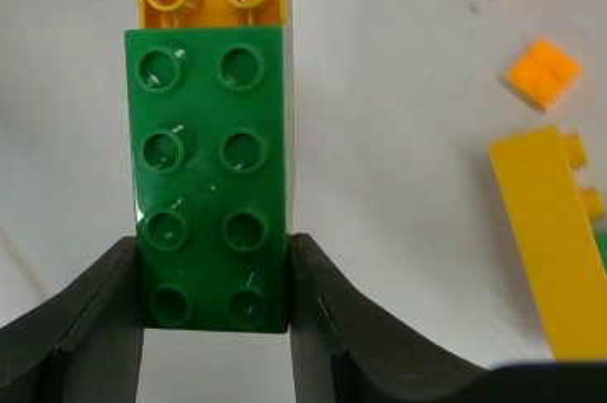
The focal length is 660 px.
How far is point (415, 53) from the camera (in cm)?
22.7
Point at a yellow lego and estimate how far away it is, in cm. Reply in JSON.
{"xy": [533, 164], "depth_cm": 17.9}
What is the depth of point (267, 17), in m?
0.134
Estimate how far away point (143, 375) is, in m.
0.272
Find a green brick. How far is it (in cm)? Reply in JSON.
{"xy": [207, 86], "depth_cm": 12.7}
